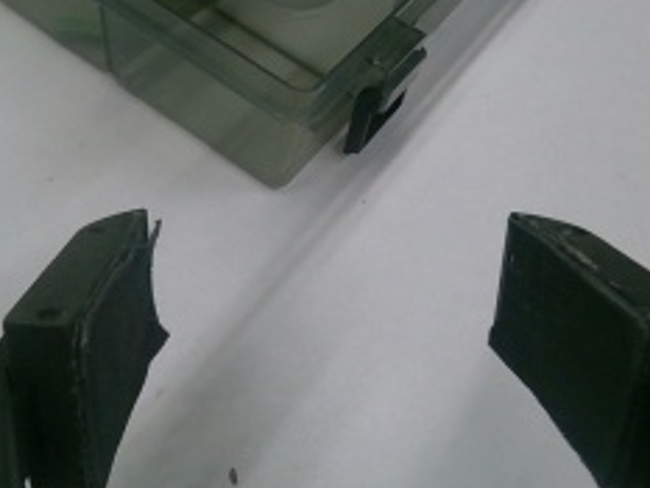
Does the box at column 232, row 9 appear deeper in the image than the spot at column 570, row 310?
[a] No
[b] Yes
=> [b]
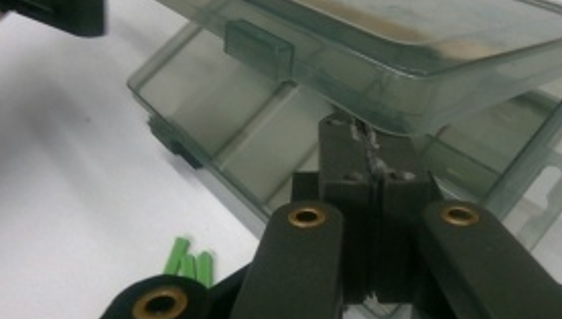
Does the spot at column 502, row 53 appear deeper in the image than the spot at column 232, row 11?
[a] No
[b] Yes
=> [a]
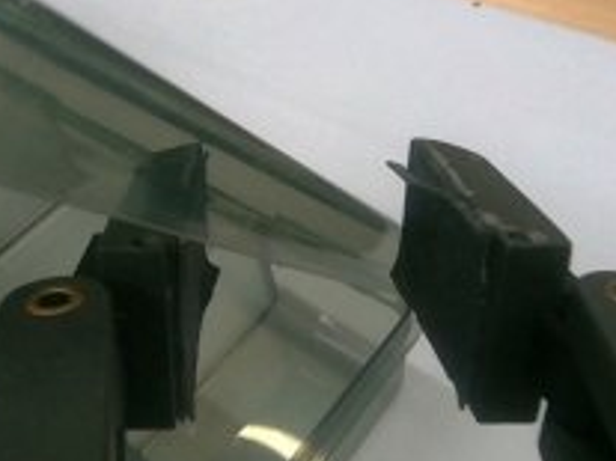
Does the spot at column 581, row 224 appear deeper in the image than the spot at column 212, row 408?
[a] Yes
[b] No
=> [a]
